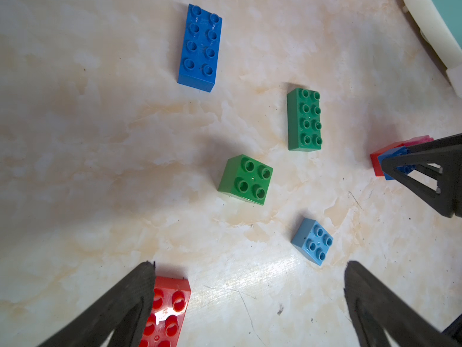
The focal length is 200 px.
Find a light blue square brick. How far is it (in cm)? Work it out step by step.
Position in the image: (313, 241)
Edges: (304, 255), (321, 226)
Span in pixels = sqrt((321 - 304)^2 + (255 - 226)^2) = 34 px
Real span ≈ 3.4 cm
Distance = focal length * real span / span in pixels = 200 * 3.4 / 34 = 20.0 cm
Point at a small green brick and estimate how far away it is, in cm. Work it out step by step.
Position in the image: (245, 180)
Edges: (239, 198), (253, 159)
Span in pixels = sqrt((253 - 239)^2 + (198 - 159)^2) = 41 px
Real span ≈ 3.2 cm
Distance = focal length * real span / span in pixels = 200 * 3.2 / 41 = 15.6 cm
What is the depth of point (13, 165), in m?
0.134
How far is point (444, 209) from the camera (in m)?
0.202
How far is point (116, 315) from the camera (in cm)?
7.6
